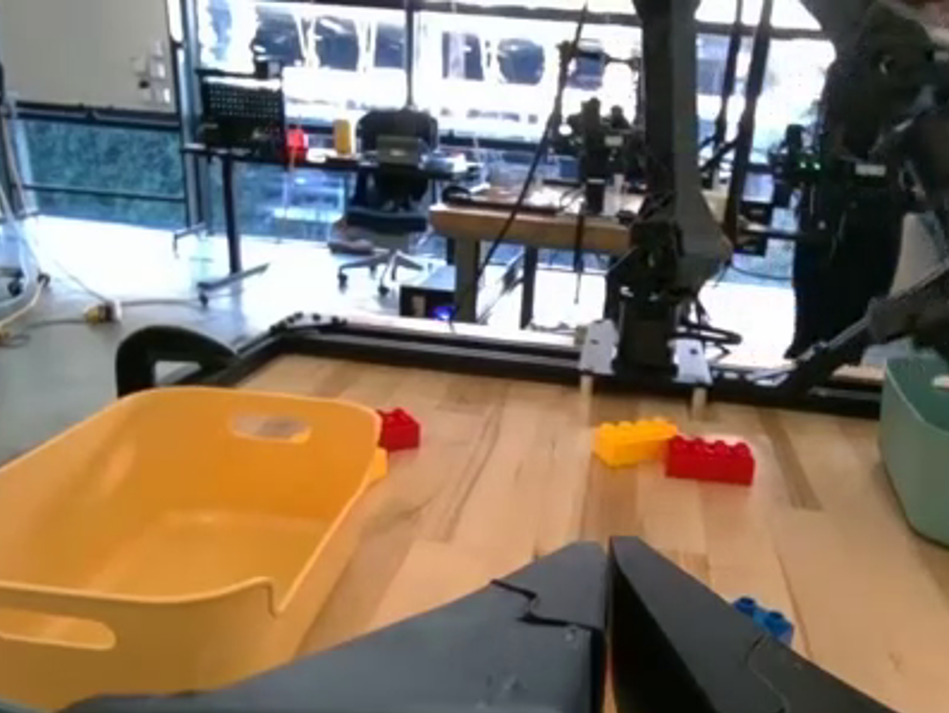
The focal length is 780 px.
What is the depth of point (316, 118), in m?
4.09
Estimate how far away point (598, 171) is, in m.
2.10
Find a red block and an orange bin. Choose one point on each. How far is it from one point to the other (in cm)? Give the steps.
Red block: pixel (706, 462), depth ≈ 57.6 cm
Orange bin: pixel (123, 570), depth ≈ 40.2 cm
Offset in the image plane ≈ 34.7 cm
Depth offset = 57.6 - 40.2 = 17.4 cm
Distance = √(offset in the image plane² + depth offset²) = √(34.7² + 17.4²) = 38.8 cm
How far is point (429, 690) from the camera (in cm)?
6.1
